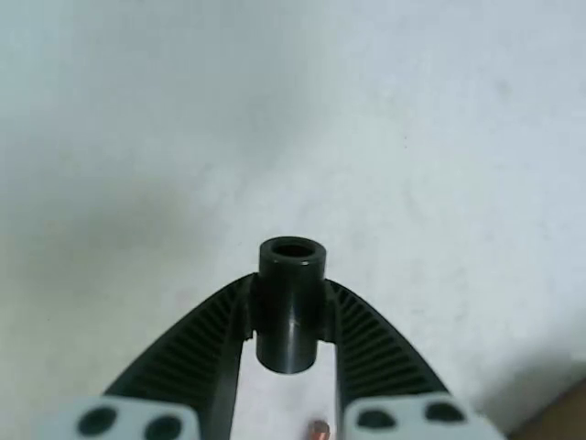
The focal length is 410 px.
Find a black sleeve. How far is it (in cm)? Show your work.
Position in the image: (291, 303)
Opposite edges: (283, 373), (294, 237)
Size in pixels = √((294 - 283)² + (373 - 237)²) = 136 px
True size ≈ 4.2 cm
Depth = focal length × true size / size in pixels = 410 × 4.2 / 136 = 12.7 cm
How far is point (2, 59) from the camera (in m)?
0.16
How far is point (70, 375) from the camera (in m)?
0.20
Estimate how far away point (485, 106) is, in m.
0.17
